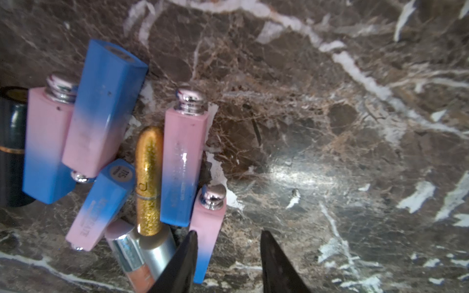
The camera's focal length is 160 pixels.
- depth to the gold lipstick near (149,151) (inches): 3.6
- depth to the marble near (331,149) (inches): 4.0
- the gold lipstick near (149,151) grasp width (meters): 0.014
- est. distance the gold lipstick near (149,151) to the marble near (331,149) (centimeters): 10.8
